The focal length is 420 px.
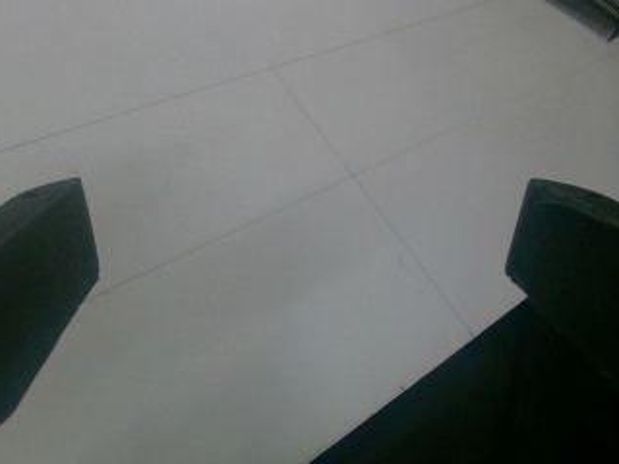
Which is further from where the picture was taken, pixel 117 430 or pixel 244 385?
pixel 244 385

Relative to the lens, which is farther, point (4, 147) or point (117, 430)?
point (4, 147)

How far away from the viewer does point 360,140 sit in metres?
0.262

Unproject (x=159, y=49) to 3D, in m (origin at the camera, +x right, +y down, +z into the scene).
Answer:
(-0.094, -0.115, 0.255)

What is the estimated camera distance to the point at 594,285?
73mm

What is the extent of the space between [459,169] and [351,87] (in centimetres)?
8.7

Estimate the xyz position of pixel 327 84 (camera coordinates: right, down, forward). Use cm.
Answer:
(1.1, -9.7, 27.7)

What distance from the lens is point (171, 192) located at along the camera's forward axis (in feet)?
0.697

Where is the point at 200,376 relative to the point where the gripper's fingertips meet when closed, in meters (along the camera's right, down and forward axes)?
(-0.043, 0.066, 0.069)

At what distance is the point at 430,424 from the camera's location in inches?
7.63

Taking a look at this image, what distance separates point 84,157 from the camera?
20.8 cm

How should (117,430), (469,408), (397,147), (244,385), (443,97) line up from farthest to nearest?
(443,97) → (397,147) → (469,408) → (244,385) → (117,430)

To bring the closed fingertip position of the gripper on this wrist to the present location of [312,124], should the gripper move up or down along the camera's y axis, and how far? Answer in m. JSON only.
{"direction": "up", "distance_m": 0.061}

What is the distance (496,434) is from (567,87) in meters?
0.272

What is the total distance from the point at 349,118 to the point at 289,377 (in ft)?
0.534

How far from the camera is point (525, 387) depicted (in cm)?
21.4

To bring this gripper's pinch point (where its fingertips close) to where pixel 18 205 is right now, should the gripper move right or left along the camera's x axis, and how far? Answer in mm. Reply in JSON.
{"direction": "left", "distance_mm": 46}

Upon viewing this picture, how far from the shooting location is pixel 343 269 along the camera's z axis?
219mm

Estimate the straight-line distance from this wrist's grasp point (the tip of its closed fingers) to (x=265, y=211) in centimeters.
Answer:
11.6

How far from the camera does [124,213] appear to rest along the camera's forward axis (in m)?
0.200

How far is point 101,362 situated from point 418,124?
0.231 metres

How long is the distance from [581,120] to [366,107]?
170 mm

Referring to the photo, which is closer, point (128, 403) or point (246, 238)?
point (128, 403)

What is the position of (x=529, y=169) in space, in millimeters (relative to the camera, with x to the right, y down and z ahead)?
(144, -41, 288)

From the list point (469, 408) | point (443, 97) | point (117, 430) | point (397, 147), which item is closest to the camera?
point (117, 430)

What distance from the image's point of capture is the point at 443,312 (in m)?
0.223
